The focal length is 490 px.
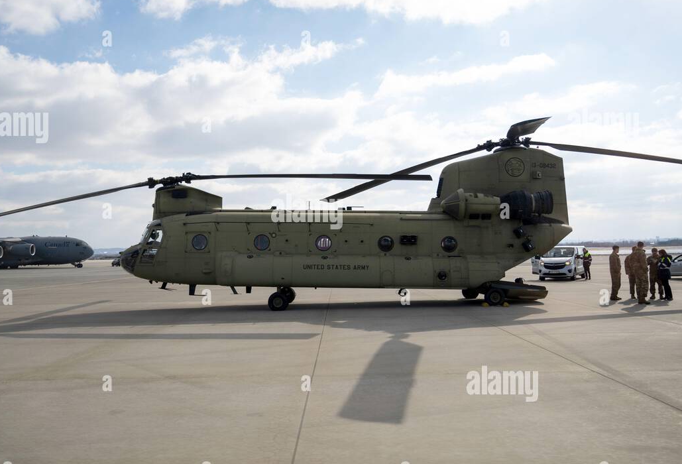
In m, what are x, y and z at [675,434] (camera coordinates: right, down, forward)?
(3.02, 1.84, 4.63)

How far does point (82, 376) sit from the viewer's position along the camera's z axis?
6.69 meters

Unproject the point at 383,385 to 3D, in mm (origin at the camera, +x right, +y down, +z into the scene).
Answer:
(535, 1962, 6273)

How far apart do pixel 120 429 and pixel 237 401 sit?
4.46 ft

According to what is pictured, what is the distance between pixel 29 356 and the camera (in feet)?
26.4

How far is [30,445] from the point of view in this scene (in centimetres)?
421

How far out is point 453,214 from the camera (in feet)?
50.8

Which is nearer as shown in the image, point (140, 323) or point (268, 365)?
point (268, 365)

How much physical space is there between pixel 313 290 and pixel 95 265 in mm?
54631

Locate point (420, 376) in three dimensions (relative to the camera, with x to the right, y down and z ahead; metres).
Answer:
(1.07, 1.97, 6.70)

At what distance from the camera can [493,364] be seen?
7409 mm

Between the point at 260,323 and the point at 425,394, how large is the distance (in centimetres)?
683

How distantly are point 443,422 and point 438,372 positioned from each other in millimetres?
2051

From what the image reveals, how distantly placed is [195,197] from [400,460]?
509 inches

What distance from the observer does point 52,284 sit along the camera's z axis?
27297 mm

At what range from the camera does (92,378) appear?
6584mm

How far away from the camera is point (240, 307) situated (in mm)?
15473

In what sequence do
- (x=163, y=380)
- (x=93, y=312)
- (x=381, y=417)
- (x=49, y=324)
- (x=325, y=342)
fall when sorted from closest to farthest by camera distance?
(x=381, y=417), (x=163, y=380), (x=325, y=342), (x=49, y=324), (x=93, y=312)

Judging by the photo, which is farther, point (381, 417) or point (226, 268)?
point (226, 268)

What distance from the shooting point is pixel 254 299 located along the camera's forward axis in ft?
60.0

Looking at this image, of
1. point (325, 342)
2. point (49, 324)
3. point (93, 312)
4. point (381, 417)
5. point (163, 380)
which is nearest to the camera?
point (381, 417)

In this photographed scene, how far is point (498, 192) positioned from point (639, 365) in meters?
9.30

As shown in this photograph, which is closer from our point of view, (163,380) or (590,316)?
(163,380)
